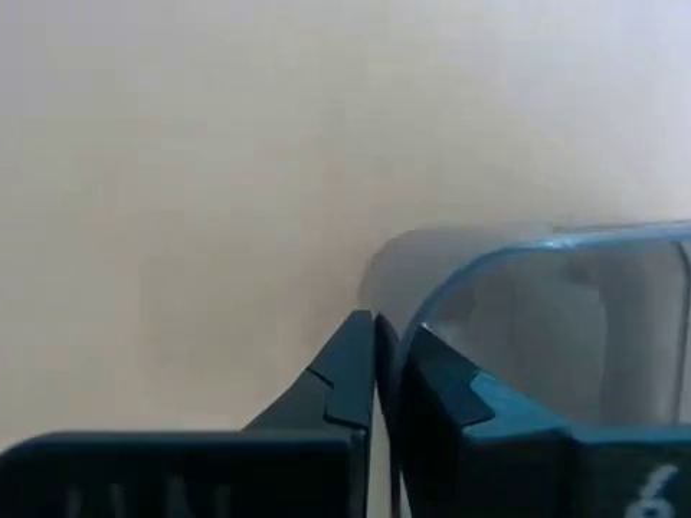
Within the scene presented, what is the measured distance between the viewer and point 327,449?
0.035 metres

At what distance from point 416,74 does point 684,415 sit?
0.172 meters

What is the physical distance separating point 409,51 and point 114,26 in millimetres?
102

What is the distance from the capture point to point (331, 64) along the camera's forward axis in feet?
0.540

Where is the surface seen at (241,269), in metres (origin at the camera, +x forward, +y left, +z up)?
(0.170, 0.038, -0.004)

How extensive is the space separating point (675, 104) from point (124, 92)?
0.203 meters

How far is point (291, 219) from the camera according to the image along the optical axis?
170 millimetres

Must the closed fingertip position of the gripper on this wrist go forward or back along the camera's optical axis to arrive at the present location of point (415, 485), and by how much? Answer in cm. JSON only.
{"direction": "back", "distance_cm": 2.9}

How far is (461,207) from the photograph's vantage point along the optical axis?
174 mm

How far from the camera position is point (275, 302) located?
0.173 meters

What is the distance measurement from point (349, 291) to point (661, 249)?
123 mm

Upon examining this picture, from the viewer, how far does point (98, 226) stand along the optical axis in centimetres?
16.5

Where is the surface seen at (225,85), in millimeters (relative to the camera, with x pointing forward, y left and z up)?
(163, 42, 61)

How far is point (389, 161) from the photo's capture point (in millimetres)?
170

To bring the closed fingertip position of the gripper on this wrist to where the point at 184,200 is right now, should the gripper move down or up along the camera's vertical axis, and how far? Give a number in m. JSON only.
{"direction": "up", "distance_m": 0.039}

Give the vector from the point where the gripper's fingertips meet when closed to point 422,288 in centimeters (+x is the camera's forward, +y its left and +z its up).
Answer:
(6.6, -1.8, 0.7)

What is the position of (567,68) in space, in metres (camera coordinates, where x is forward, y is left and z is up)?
(0.171, -0.082, 0.070)

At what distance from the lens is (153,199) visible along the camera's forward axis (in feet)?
0.542

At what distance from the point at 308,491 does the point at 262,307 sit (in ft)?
0.460

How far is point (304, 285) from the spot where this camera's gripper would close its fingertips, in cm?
6.9

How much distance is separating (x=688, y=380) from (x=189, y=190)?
0.208m

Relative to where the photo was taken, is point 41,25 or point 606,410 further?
point 606,410

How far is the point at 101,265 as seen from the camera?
0.166 meters
